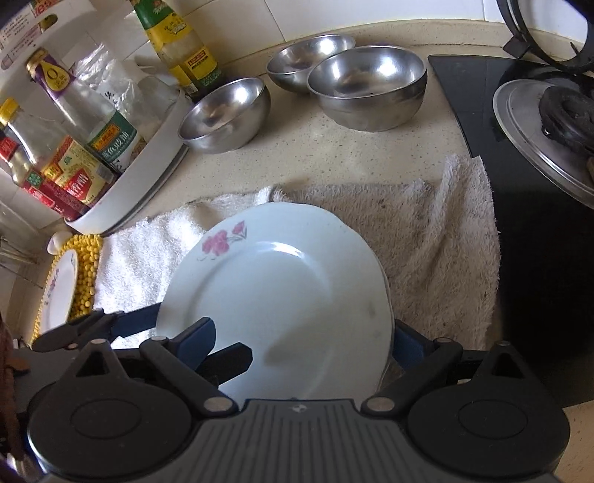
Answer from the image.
1. Please tell me the depth of the point at 375,30 as seen from the camera.
28.8cm
2. I want to know how far the white towel at 427,242 is from the camera.
16.1cm
3. How far away from the viewer does the point at 368,296 sit?
12.4cm
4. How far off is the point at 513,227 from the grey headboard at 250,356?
This image doesn't seem to have a grey headboard in it.
